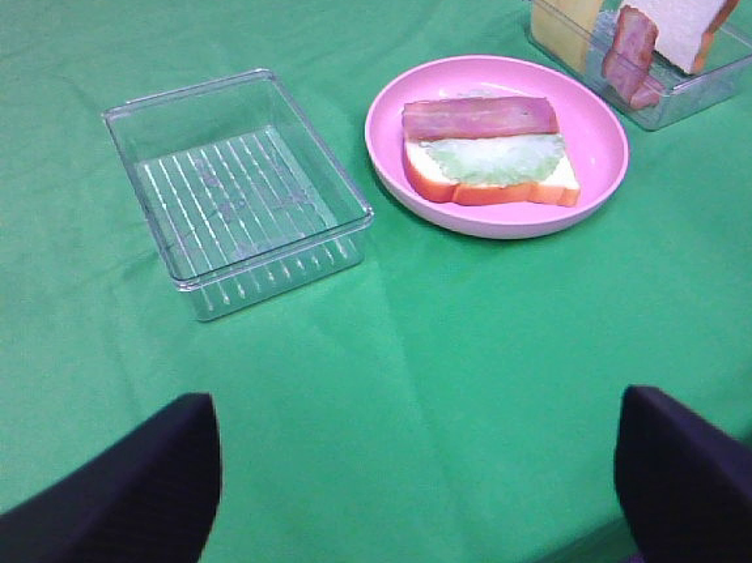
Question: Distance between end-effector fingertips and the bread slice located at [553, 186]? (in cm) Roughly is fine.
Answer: 40

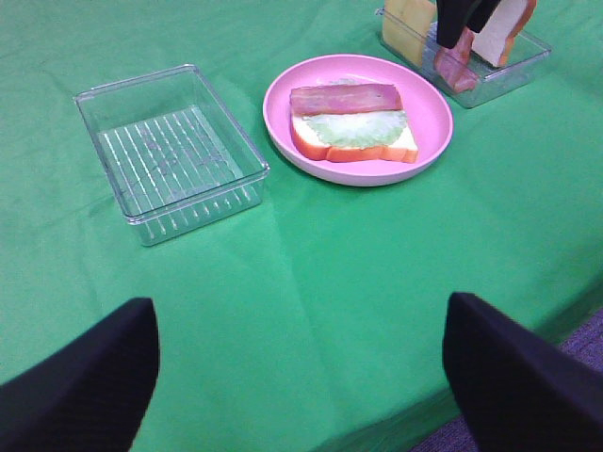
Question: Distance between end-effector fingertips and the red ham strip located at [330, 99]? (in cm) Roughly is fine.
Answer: 44

